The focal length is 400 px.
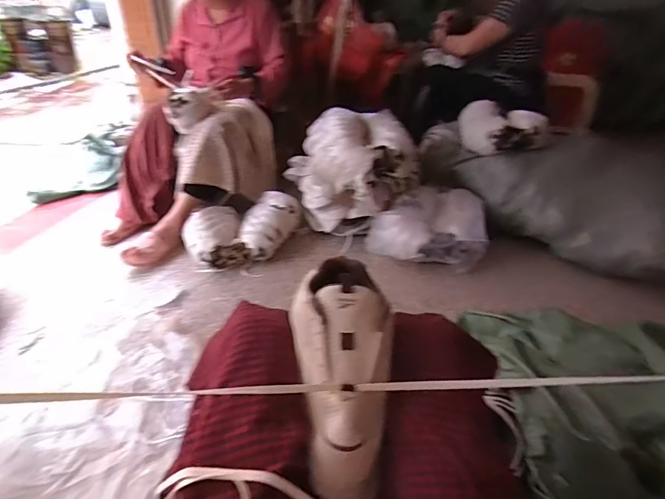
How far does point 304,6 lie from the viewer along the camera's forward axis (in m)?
1.733

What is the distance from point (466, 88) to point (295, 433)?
1.728 meters

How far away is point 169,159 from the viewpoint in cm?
134.4

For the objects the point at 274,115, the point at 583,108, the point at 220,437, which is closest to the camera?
the point at 220,437

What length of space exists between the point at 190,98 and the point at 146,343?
801 mm

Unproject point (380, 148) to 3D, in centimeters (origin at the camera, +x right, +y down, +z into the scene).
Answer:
(15.1, -32.2, 128.8)

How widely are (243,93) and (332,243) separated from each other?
636mm

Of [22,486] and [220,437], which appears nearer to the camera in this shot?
[220,437]

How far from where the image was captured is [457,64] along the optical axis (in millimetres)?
1757

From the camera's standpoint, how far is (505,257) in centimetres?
151.0

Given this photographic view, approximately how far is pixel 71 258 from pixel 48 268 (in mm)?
70

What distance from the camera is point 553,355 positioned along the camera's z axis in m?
0.907

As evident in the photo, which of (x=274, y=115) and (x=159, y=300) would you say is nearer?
(x=159, y=300)

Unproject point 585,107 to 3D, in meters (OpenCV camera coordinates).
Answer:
(1.131, -0.638, 1.880)

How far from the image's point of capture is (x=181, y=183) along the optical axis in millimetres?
1323

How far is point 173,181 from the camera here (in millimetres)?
1377

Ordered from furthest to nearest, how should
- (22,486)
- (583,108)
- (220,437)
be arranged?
(583,108)
(22,486)
(220,437)

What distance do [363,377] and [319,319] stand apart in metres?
0.080

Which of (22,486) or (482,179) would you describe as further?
(482,179)

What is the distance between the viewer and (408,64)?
1704 millimetres

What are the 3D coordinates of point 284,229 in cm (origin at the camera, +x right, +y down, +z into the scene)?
(-16.6, -6.8, 134.0)

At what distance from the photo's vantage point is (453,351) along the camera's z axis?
1.673 feet

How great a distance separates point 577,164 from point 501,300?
1.786ft
